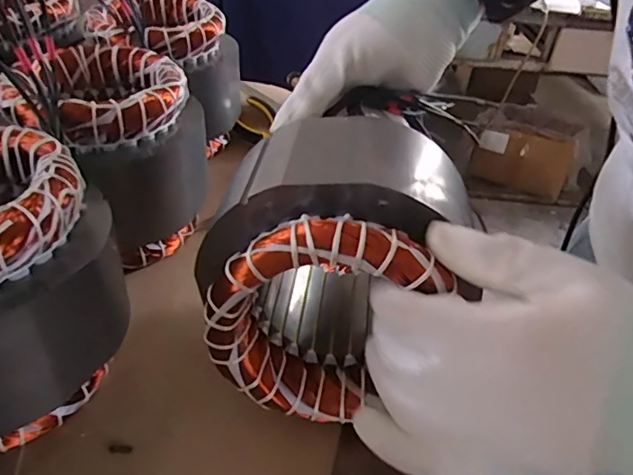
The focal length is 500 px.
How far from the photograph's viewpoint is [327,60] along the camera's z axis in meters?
0.294

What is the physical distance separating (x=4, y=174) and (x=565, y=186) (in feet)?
7.549

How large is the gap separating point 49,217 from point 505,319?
0.675ft

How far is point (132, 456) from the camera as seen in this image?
276 millimetres

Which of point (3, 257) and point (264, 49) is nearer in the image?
point (3, 257)

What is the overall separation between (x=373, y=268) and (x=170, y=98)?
0.221 m

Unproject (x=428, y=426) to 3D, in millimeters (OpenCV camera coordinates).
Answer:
(47, 79, 211)

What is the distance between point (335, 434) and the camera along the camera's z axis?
0.292 m

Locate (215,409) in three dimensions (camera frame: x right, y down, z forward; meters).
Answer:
(-0.060, 0.103, 0.298)

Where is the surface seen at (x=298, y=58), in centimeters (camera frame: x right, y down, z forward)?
(-4.0, -40.3, 112.8)

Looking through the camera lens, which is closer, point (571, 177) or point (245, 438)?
point (245, 438)

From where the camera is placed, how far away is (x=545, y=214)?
2.188m

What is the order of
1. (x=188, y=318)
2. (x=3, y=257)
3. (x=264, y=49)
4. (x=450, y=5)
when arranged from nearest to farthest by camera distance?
1. (x=3, y=257)
2. (x=450, y=5)
3. (x=188, y=318)
4. (x=264, y=49)

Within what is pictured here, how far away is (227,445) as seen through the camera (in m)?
0.281

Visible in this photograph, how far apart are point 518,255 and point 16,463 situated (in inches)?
10.98

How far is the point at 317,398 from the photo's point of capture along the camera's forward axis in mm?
277

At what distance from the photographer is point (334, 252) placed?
0.208 metres

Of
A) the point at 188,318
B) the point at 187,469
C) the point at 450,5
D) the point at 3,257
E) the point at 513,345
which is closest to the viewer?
the point at 513,345

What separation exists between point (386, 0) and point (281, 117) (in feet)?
0.307

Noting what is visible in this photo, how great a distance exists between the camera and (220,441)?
28.3 centimetres

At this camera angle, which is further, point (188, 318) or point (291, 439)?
point (188, 318)

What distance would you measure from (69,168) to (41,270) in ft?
0.183

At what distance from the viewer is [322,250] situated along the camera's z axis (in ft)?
0.684
